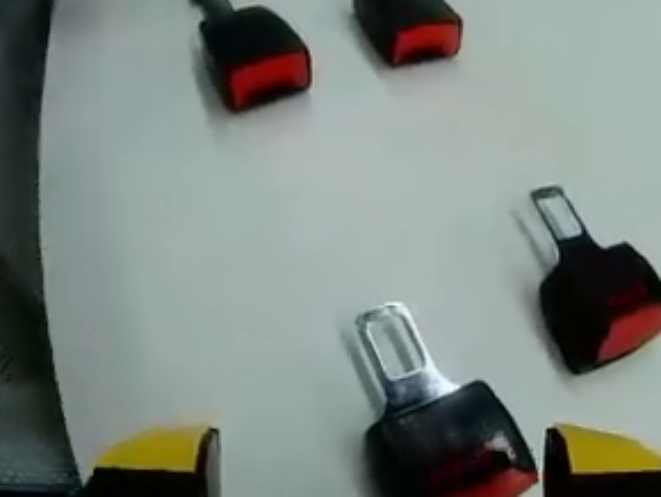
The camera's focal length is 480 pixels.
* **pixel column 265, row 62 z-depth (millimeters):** 242
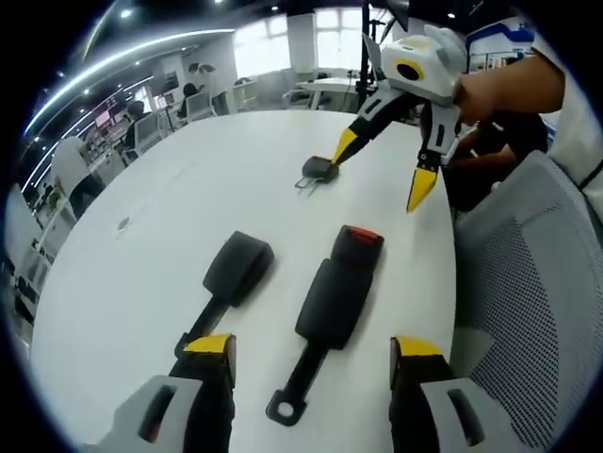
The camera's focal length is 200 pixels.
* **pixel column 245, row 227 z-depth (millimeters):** 241
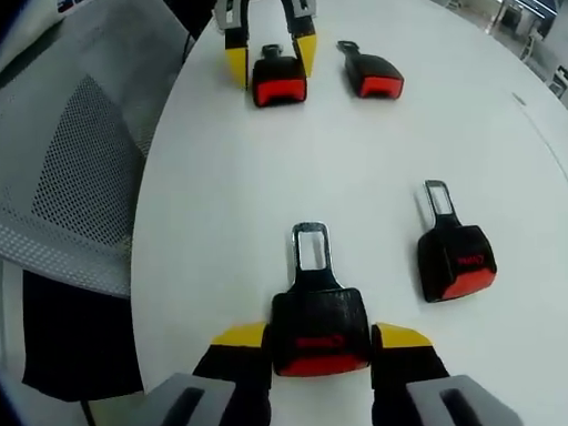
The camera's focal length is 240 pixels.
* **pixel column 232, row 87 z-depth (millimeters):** 248
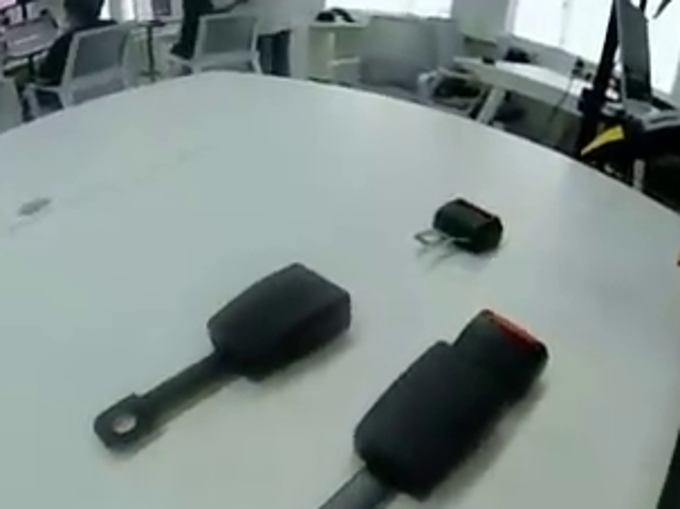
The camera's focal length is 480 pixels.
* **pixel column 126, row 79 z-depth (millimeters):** 1799
